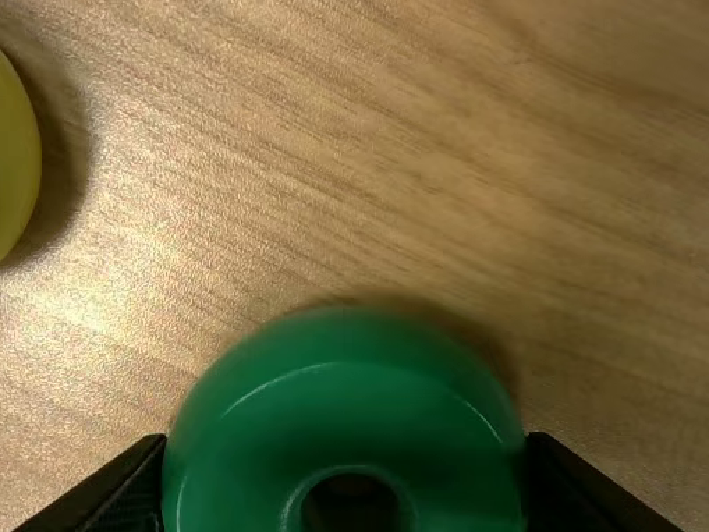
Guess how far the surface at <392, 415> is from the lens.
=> 7.5 centimetres.
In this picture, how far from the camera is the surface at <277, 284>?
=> 9.2 centimetres.
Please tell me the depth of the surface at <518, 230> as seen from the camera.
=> 9.1 centimetres.
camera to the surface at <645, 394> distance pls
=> 9.8 centimetres.
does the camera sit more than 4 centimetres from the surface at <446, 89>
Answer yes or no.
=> Yes.
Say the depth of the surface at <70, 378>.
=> 9.5 centimetres.
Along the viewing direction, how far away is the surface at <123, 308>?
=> 9.3 centimetres.
